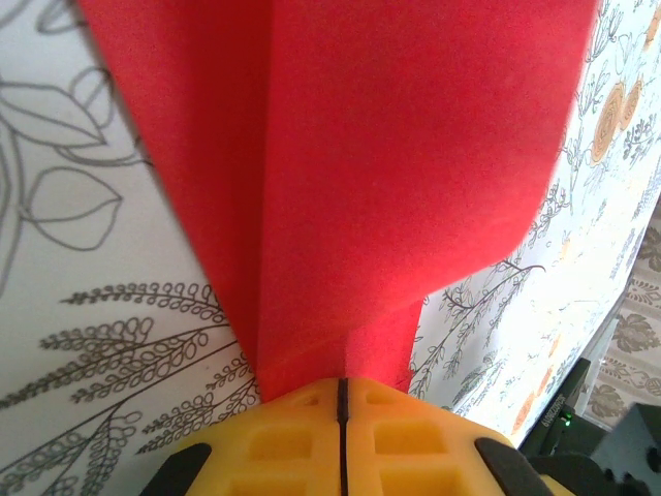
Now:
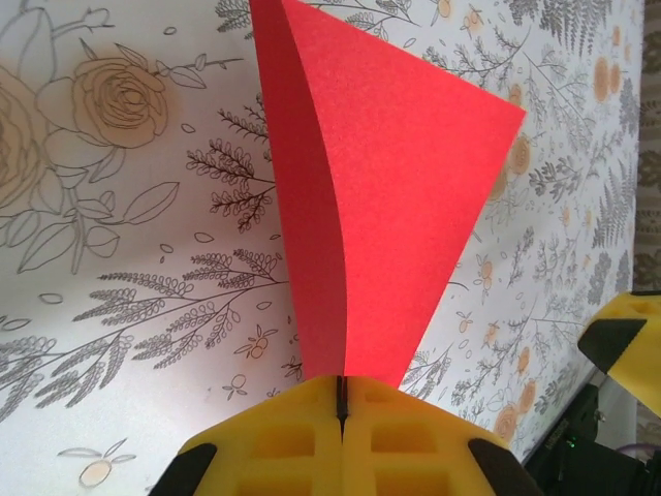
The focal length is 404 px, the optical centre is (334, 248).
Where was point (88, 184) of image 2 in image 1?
[33, 35]
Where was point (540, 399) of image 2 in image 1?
[551, 379]
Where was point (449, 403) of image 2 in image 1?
[495, 402]
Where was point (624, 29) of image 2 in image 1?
out of view
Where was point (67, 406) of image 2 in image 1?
out of view
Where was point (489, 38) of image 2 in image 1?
out of view
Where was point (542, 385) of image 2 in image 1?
[557, 366]
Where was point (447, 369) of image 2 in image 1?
[505, 366]
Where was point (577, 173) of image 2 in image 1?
[653, 135]
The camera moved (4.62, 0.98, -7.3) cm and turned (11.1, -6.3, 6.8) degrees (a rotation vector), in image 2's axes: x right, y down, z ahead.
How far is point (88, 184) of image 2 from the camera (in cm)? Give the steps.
Same point in image 1: (33, 35)
Lens distortion: small
Corrected for the turn = (33, 35) rotated by (-11.1, 6.3, -6.8) degrees = (99, 166)
Parallax in y = 166 - 184 = -18 px
Pixels from centre = 166 - 248 = -82 px
Depth = (focal length * move down - pixels from centre * move ahead) / parallax = (404 * 0.98 - (-82) * (-7.3)) / (-18) = (395.92 - 598.6) / (-18) = -202.68 / (-18) = 11.3 cm
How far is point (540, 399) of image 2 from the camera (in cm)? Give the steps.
Same point in image 1: (551, 379)
Lens distortion: small
Corrected for the turn = (551, 379) rotated by (-11.1, 6.3, -6.8) degrees = (656, 451)
Parallax in x = 656 - 540 = 116 px
Pixels from centre = 656 - 334 = 322 px
Depth = (focal length * move right - pixels from centre * move ahead) / parallax = (404 * 4.62 - 322 * (-7.3)) / 116 = (1866.48 - (-2350.6)) / 116 = 4217.08 / 116 = 36.4 cm
